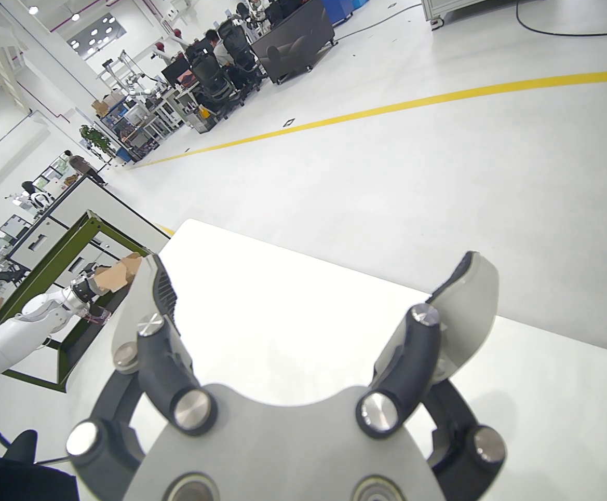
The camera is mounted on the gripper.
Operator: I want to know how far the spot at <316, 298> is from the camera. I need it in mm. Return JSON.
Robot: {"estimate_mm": 390}
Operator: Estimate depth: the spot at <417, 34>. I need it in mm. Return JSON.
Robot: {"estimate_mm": 2289}
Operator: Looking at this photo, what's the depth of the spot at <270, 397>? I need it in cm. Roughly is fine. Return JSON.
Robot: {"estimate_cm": 34}
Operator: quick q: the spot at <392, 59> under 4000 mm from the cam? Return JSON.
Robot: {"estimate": true}
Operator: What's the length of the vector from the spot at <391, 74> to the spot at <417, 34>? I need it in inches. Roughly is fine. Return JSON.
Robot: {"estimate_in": 31}
